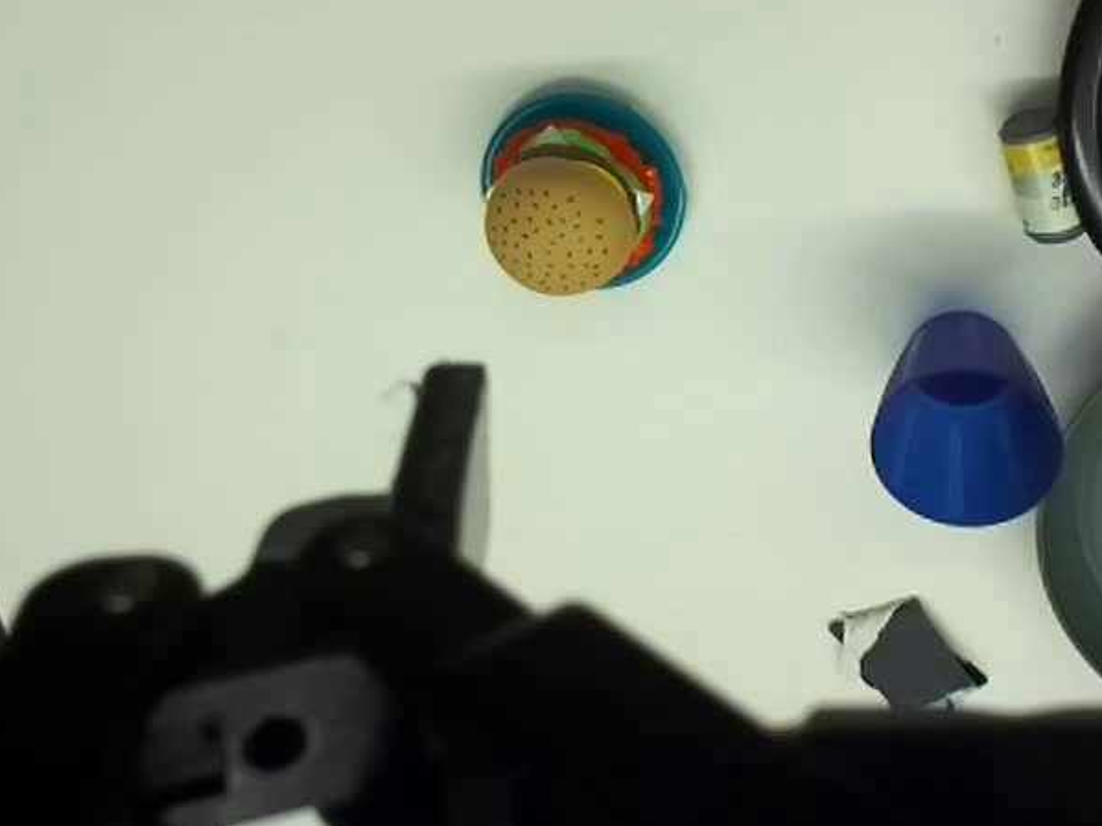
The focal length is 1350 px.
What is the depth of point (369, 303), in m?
0.712
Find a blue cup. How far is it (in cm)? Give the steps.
Location: (970, 437)
Edge pixels: (937, 520), (1009, 334)
Span in the image = √((1009 − 937)² + (520 − 334)²) = 199 px
True span ≈ 8.8 cm
Distance = focal length × true span / span in the image = 1350 × 8.8 / 199 = 59.7 cm
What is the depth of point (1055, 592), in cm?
64.4
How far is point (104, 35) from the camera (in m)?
0.684
